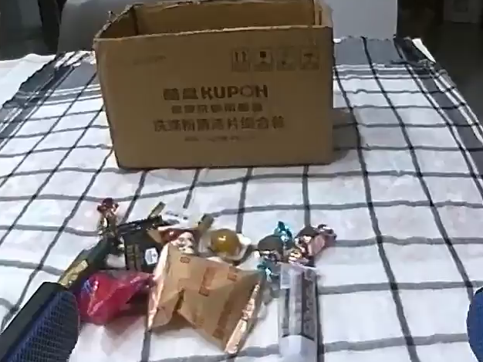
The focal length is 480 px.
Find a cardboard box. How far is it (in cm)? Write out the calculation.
Position in the image: (199, 81)
Endpoints: (101, 87), (331, 78)
Apparent size = √((331 - 101)² + (87 - 78)²) = 230 px
Real size ≈ 22.9 cm
Depth = focal length × real size / apparent size = 480 × 22.9 / 230 = 47.8 cm
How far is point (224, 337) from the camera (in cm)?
30.4
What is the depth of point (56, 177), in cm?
50.4
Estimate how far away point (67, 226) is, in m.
0.43
